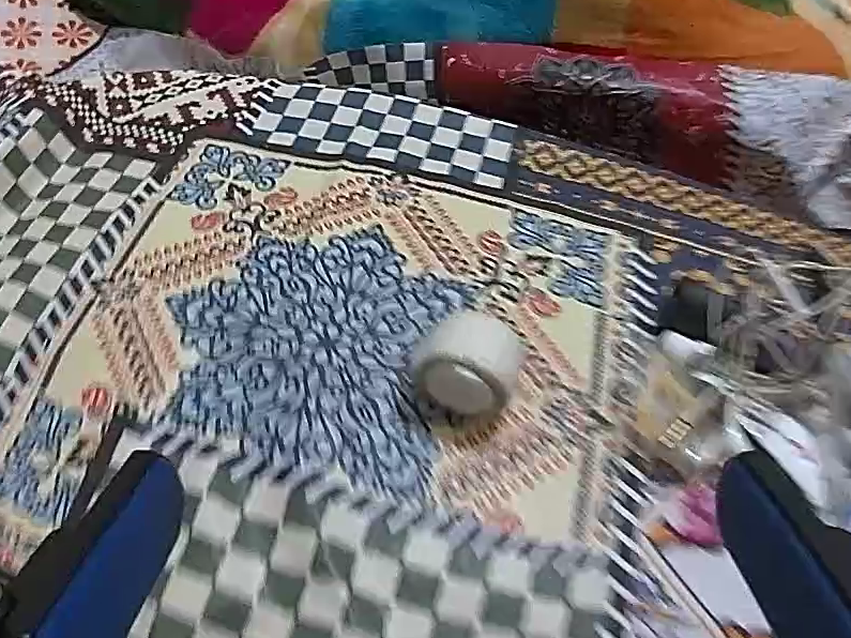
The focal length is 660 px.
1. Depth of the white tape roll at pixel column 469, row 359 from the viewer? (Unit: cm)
22.6 cm.
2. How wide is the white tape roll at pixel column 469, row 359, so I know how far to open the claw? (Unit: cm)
3.7 cm.
